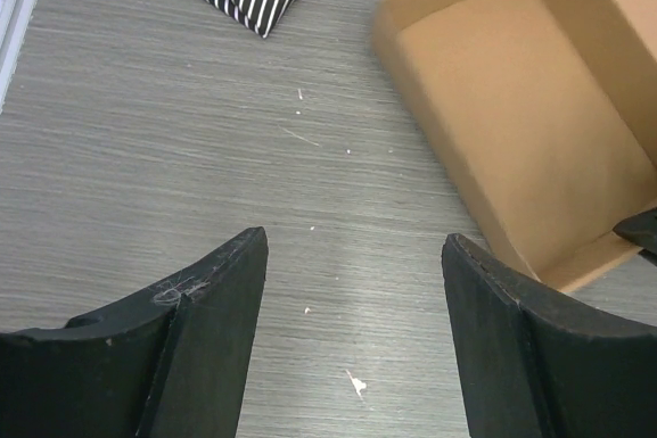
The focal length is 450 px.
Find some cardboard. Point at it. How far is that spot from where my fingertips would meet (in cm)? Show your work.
Where the fingertips would meet: pixel (350, 236), depth ≈ 14.9 cm
Cardboard: pixel (559, 129), depth ≈ 40.6 cm
Ahead = object depth - fingertip depth = 40.6 - 14.9 = 25.7 cm
Right of the fingertips ≈ 18.7 cm
Down from the fingertips ≈ -6.8 cm
Distance = √(ahead² + right² + down²) = √(25.7² + 18.7² + (-6.8)²) = 32.5 cm
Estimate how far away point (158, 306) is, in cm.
8.3
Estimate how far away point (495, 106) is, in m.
0.406
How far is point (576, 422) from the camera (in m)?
0.063
